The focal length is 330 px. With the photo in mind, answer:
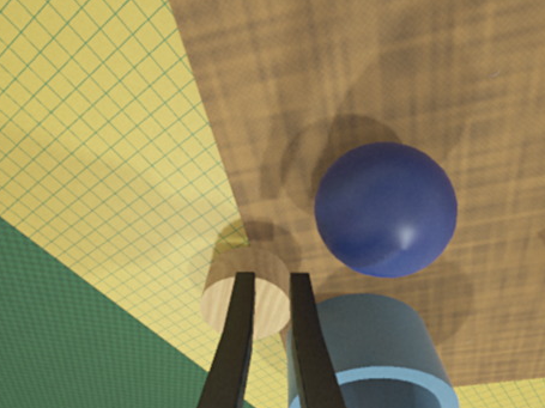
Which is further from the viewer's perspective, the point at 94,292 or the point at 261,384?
the point at 94,292

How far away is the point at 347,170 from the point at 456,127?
6.5cm

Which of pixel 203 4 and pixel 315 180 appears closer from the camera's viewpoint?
pixel 203 4

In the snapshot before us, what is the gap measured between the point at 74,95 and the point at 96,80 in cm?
1.3

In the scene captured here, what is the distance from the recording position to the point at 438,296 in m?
0.209

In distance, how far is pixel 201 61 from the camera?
13.9 centimetres

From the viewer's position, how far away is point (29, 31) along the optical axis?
0.445 feet

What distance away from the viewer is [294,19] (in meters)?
0.130

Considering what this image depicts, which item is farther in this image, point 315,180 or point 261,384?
point 261,384

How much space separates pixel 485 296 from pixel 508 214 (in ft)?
0.198

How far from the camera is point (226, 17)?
13.0 cm

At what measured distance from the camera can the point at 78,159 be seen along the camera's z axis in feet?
0.544

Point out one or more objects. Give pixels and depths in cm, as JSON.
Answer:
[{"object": "cylinder", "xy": [267, 288], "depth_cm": 17.5}, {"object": "ball", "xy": [386, 209], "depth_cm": 11.5}]

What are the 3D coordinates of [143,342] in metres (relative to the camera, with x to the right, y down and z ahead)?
(-0.486, 0.521, 1.260)

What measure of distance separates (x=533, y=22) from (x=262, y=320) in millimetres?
182

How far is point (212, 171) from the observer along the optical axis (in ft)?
0.552

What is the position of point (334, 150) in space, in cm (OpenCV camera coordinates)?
(3.0, -2.6, 15.9)

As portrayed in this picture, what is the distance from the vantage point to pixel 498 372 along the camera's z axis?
248mm
